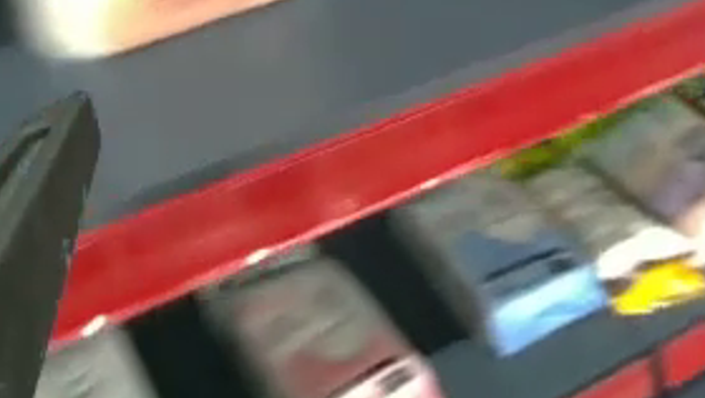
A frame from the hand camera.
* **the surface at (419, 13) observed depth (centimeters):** 41.1
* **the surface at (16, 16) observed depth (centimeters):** 44.9
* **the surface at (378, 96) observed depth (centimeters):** 36.3
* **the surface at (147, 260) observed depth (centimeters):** 34.0
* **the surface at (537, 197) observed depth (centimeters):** 84.8
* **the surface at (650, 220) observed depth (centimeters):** 80.6
